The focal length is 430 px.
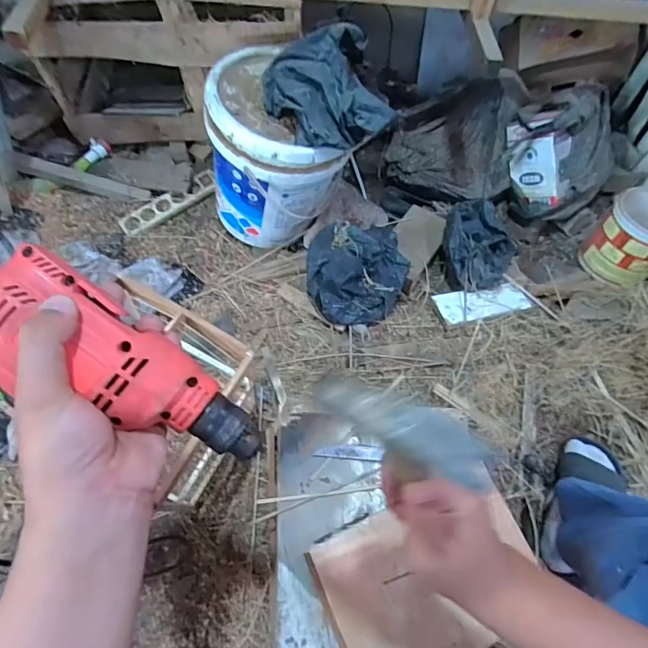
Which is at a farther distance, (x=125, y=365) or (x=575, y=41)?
(x=575, y=41)

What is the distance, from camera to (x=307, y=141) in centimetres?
79.0

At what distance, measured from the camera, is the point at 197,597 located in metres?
0.707

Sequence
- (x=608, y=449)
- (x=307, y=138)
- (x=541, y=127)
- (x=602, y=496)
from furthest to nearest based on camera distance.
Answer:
(x=541, y=127)
(x=608, y=449)
(x=307, y=138)
(x=602, y=496)

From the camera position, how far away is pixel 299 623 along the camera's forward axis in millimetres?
526

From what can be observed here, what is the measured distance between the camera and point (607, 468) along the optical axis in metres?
0.819

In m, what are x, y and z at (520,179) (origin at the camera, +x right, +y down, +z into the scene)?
(0.525, -0.386, 1.162)

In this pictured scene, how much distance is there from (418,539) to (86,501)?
0.192 m

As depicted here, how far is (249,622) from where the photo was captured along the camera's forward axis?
0.672m

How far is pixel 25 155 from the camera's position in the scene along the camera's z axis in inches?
41.44

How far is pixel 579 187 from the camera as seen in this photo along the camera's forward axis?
3.685ft

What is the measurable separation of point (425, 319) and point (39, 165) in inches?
39.75

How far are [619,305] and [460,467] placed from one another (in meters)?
1.104

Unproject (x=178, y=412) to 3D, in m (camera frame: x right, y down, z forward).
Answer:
(-0.091, 0.055, 0.272)

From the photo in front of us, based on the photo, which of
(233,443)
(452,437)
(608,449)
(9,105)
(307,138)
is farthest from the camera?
(9,105)

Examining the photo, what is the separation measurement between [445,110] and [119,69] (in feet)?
3.059

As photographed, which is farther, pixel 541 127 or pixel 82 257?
pixel 541 127

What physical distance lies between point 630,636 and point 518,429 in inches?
24.46

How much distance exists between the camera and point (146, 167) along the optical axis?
1154 mm

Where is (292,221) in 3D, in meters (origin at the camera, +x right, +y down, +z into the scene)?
(-0.073, -0.236, 1.004)

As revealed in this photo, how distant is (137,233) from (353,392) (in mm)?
1019

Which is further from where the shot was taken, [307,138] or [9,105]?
[9,105]

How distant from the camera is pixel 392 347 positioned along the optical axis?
3.191ft
